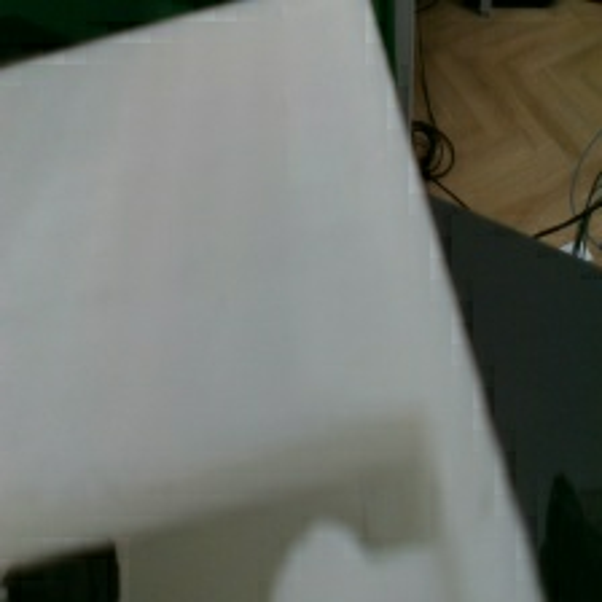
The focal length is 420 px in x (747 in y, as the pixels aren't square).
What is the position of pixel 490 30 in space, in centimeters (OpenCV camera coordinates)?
(90.5, -72.9, 208.2)

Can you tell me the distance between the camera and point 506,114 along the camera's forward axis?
176.0cm

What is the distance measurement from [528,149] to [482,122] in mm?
194

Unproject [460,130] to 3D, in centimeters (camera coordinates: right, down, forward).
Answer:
(64.1, -38.5, 175.3)

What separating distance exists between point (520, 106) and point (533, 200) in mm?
377

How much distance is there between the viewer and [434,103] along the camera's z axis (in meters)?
1.873

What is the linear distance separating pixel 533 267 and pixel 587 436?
61mm

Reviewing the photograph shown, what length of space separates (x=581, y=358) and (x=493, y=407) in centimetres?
4.3

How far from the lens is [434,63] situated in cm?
202.4

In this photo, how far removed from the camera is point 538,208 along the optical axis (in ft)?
4.863

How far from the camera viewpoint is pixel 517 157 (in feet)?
5.320

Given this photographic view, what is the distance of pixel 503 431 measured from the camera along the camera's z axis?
0.592 feet

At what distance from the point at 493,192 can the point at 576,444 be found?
4.975 feet

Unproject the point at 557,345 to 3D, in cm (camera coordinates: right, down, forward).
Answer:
(11.6, 1.3, 19.6)

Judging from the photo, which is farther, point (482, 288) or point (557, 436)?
point (482, 288)

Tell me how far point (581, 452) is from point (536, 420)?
0.69 inches

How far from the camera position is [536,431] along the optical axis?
0.178 m

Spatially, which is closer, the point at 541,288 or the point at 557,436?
the point at 557,436

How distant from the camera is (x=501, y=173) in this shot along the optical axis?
1596mm

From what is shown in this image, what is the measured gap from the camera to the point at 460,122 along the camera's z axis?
1777 millimetres
